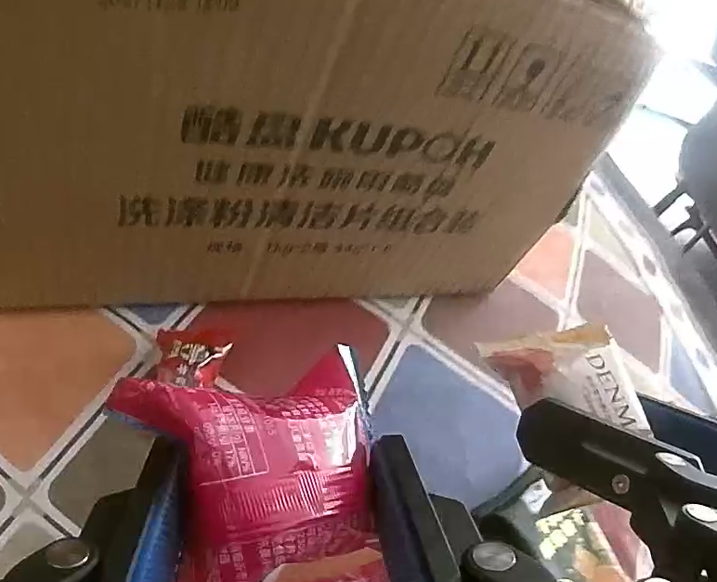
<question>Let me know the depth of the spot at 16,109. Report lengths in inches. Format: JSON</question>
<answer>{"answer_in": 5}</answer>
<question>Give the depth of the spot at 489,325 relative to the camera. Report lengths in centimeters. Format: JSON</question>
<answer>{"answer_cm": 27}</answer>
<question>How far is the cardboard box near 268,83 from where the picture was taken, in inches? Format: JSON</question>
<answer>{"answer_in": 6}</answer>
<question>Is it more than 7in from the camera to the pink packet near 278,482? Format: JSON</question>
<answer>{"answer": false}</answer>
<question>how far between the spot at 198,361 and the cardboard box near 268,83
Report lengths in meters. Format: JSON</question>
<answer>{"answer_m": 0.10}</answer>
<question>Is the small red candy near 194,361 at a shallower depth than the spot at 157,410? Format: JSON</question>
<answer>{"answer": false}</answer>
